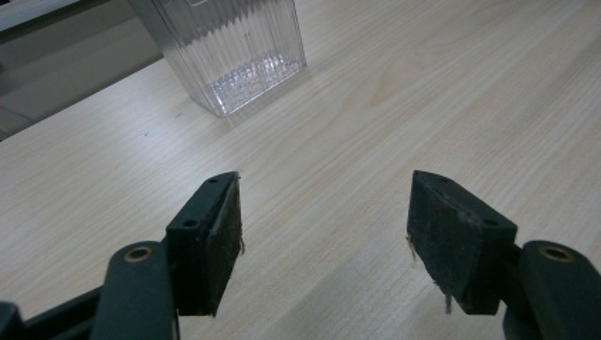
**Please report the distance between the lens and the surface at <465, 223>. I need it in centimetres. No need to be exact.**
approx. 7 cm

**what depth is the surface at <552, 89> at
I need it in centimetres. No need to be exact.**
approx. 18 cm

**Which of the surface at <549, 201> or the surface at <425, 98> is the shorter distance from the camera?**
the surface at <549, 201>

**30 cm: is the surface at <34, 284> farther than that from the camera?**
no

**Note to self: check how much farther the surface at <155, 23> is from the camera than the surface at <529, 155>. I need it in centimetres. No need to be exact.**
approx. 7 cm

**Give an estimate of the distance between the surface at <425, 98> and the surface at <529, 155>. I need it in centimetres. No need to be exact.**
approx. 7 cm

